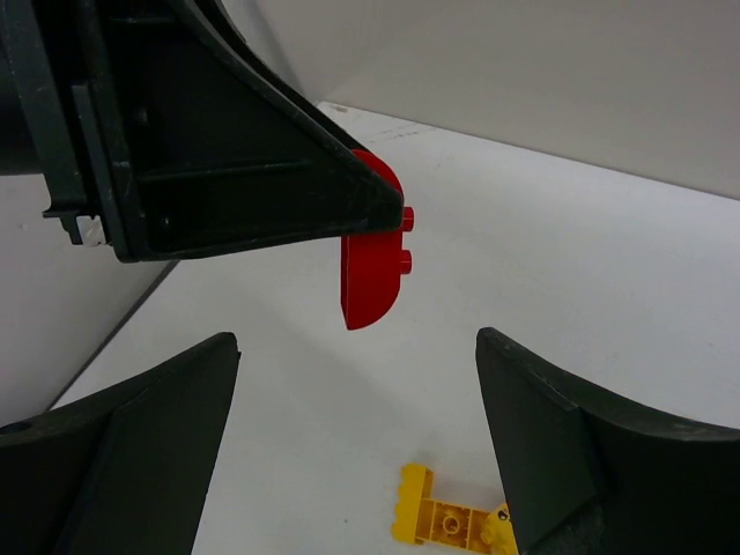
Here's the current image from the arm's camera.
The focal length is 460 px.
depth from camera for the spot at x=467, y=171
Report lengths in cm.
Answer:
Measured from the camera, the spot at x=467, y=171 is 59.9 cm away.
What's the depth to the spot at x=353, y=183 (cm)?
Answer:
In camera coordinates, the spot at x=353, y=183 has a depth of 14.4 cm.
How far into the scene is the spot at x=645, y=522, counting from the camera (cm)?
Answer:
The camera is separated from the spot at x=645, y=522 by 6.1 cm.
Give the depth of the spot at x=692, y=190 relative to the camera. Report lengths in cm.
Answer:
The spot at x=692, y=190 sits 47.9 cm from the camera.
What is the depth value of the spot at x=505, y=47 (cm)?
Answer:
The spot at x=505, y=47 is at a depth of 48.1 cm.
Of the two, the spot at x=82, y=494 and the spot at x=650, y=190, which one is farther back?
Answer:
Of the spot at x=82, y=494 and the spot at x=650, y=190, the one farther from the camera is the spot at x=650, y=190.
